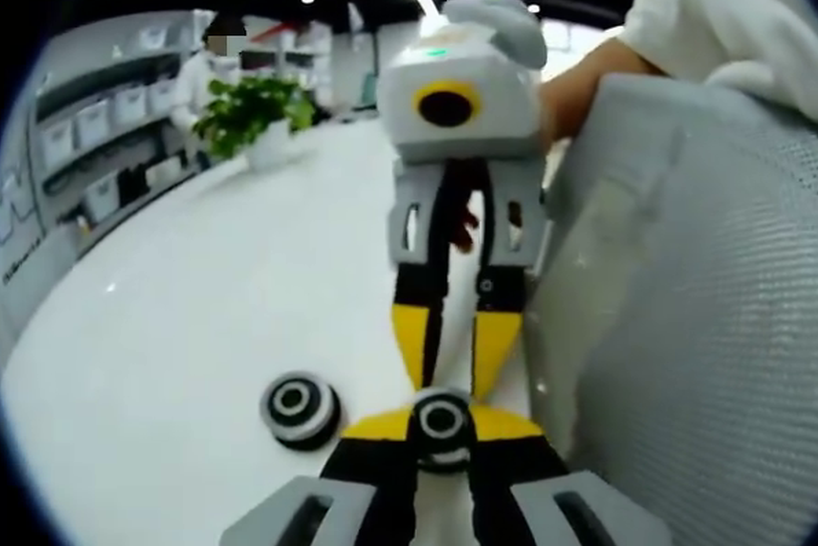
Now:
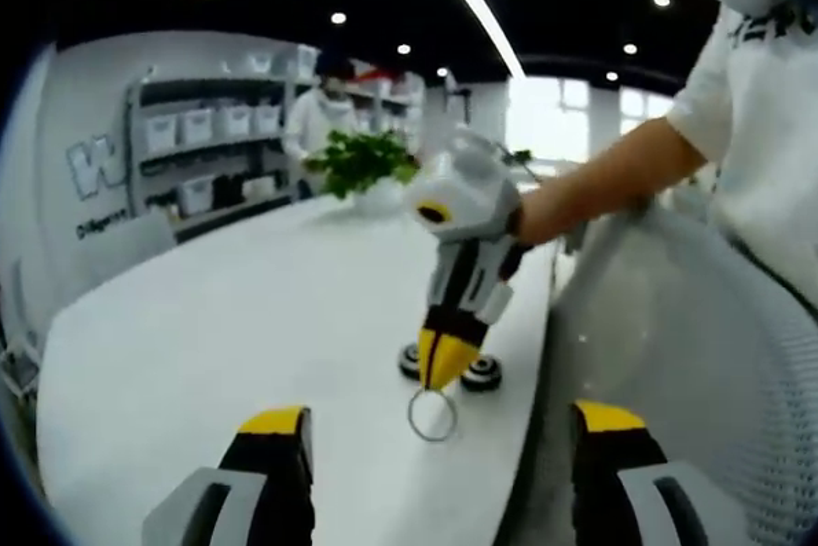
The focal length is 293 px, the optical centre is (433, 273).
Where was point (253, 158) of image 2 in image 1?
[156, 143]
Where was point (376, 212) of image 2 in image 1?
[267, 166]
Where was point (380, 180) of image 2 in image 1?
[270, 127]
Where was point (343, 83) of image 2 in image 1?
[235, 36]
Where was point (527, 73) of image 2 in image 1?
[440, 10]
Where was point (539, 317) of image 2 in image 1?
hidden
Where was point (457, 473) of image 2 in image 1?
out of view
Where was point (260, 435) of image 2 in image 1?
on the gripper
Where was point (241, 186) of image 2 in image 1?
[144, 175]
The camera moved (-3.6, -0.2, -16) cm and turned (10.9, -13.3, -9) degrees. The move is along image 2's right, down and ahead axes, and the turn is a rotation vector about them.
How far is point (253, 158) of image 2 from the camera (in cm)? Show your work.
Same point in image 1: (156, 143)
Lens distortion: too large to triangulate
Depth ~ 235.6 cm
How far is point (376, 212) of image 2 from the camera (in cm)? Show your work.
Same point in image 1: (267, 166)
Lens distortion: too large to triangulate
Depth ~ 97.3 cm
